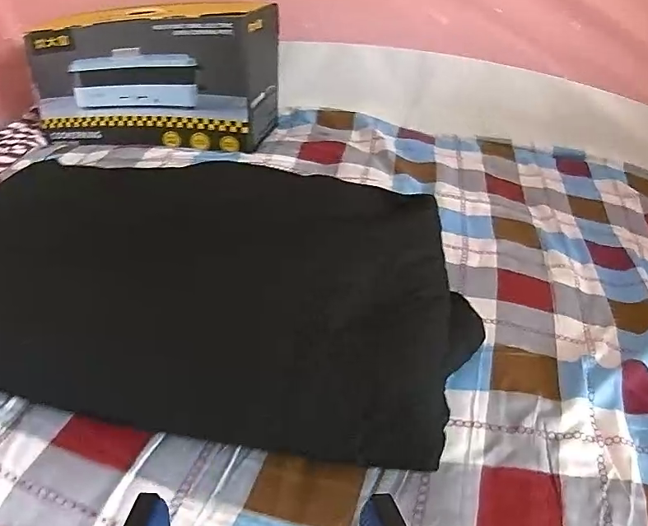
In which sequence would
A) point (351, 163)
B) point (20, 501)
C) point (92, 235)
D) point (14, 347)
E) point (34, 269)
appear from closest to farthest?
point (20, 501)
point (14, 347)
point (34, 269)
point (92, 235)
point (351, 163)

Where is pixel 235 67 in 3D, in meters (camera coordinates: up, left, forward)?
(0.309, 0.126, 0.739)

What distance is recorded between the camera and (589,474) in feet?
1.11

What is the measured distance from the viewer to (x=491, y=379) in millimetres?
420

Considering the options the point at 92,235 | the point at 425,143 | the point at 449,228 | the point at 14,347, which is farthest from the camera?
the point at 425,143

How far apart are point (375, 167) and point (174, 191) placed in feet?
1.21

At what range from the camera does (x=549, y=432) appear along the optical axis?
373mm

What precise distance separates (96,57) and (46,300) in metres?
0.56

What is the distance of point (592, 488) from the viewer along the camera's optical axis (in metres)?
0.33

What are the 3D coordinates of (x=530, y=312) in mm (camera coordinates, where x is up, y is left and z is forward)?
(-44, -227, 523)

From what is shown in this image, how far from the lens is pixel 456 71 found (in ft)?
2.92

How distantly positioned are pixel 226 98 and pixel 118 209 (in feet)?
1.20

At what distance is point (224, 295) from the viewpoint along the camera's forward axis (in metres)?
0.39

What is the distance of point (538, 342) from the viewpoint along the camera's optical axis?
479 mm

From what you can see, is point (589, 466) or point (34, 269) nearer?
point (589, 466)

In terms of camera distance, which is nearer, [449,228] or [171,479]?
[171,479]

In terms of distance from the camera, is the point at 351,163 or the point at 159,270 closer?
the point at 159,270

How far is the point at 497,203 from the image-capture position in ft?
2.45

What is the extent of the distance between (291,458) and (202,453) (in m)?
0.06

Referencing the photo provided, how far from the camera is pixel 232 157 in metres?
0.79

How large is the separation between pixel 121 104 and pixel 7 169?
233 millimetres

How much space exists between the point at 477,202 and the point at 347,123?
0.970 feet

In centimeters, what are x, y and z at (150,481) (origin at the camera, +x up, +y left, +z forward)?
(-14.3, 11.5, 30.1)
